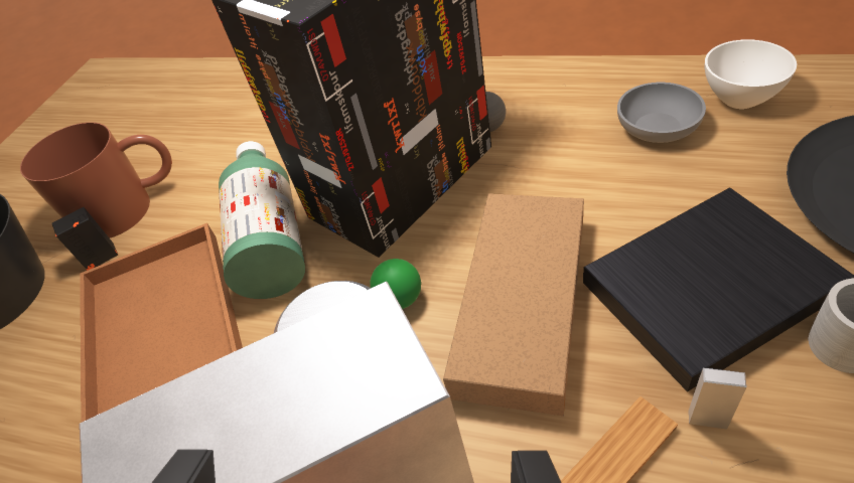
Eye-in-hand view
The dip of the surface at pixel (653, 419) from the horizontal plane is 0°.
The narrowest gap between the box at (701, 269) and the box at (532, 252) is 0.5 cm.
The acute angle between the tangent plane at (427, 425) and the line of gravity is 0°.
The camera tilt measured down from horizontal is 47°.
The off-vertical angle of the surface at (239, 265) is 0°.
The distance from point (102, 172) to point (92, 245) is 7.2 cm.
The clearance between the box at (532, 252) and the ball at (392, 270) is 4.0 cm.
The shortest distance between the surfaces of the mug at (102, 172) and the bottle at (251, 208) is 7.3 cm.
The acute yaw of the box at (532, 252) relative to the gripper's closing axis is 76°.
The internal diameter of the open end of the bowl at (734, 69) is 7.6 cm.
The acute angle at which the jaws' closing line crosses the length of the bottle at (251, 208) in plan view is 74°.
